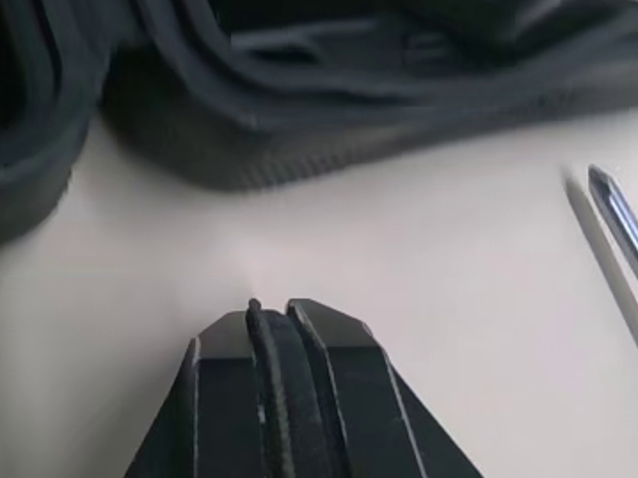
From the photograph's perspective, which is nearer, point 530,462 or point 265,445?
point 265,445

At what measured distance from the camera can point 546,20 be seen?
12.3cm

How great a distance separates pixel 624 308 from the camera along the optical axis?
0.14 meters

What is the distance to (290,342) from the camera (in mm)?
78

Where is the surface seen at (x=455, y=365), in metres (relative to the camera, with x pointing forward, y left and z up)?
(0.116, -0.022, -0.021)

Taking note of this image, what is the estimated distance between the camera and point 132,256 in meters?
0.10

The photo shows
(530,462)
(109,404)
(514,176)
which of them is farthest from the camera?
(514,176)

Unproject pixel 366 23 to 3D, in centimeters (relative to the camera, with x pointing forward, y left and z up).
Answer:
(12.1, -0.8, 3.6)

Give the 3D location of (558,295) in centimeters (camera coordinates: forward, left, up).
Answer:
(13.0, -4.2, -1.0)

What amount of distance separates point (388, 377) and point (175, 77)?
0.05m

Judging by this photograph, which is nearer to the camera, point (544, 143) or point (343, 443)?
point (343, 443)

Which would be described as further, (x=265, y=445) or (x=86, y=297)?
(x=86, y=297)

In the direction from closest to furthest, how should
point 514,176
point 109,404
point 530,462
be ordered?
point 109,404 → point 530,462 → point 514,176

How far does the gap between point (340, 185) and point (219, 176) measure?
0.080 ft

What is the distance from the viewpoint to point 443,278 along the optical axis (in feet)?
0.40

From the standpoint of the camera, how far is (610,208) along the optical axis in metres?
0.14

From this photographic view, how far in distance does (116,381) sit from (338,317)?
3.2 cm

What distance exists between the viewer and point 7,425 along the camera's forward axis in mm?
85

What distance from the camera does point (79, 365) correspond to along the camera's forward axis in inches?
3.61

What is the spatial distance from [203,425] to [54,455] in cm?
3.3

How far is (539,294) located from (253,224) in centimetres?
5.3

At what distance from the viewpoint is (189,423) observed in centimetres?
6.6

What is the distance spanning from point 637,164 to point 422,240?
0.06 metres
